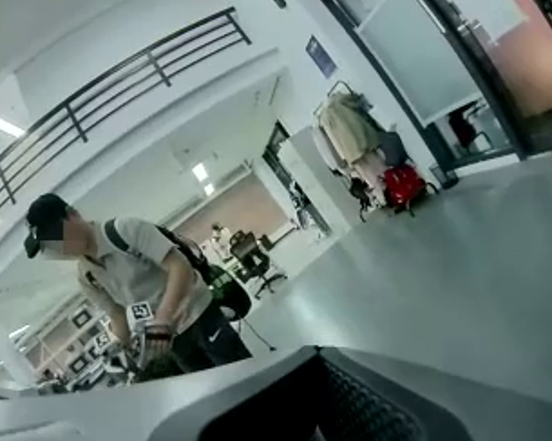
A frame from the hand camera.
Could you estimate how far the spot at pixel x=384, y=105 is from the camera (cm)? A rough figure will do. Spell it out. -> Two hundred forty centimetres
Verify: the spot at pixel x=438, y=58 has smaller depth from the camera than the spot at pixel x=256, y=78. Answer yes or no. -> Yes
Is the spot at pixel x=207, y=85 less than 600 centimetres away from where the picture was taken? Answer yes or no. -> Yes
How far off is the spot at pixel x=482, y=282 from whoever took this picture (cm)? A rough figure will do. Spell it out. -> One hundred seven centimetres
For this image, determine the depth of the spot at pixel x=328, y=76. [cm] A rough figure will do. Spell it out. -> Two hundred seventy-four centimetres
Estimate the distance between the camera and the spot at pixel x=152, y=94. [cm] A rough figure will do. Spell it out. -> Three hundred twenty-two centimetres
